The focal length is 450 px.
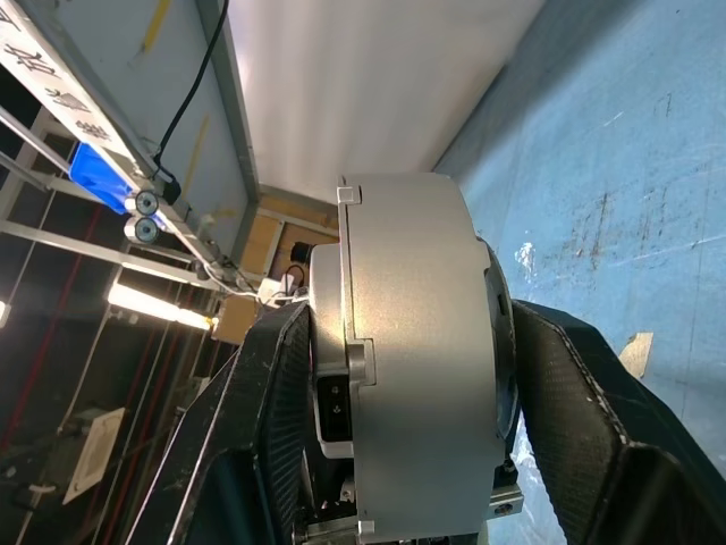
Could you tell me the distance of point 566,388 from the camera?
0.071 meters

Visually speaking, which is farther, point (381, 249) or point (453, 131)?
point (453, 131)

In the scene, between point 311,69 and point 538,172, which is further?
point 311,69

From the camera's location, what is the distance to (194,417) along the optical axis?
0.065 meters

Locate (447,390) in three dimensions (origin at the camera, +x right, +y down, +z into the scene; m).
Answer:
(0.016, 0.021, 0.079)

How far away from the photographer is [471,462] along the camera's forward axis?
84mm

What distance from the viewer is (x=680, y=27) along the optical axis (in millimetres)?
283

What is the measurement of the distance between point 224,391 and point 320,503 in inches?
2.13

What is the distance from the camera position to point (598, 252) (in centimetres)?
29.6

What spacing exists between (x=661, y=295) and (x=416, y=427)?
21.0cm

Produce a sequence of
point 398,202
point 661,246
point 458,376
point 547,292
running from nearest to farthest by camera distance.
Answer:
1. point 458,376
2. point 398,202
3. point 661,246
4. point 547,292

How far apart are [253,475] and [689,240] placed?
24.9 cm

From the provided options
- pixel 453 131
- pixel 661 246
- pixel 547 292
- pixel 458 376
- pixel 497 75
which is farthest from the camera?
pixel 453 131

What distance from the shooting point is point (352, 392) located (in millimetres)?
80

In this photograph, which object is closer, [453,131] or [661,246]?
[661,246]

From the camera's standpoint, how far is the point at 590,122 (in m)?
0.361

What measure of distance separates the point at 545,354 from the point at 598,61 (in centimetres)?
39.8

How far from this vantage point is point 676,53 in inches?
10.95

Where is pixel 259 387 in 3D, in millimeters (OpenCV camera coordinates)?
(-15, 17, 67)

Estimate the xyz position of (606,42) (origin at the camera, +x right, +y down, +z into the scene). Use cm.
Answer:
(21.0, -19.7, 37.4)

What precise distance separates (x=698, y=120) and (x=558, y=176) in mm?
146

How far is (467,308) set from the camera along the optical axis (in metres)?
0.084
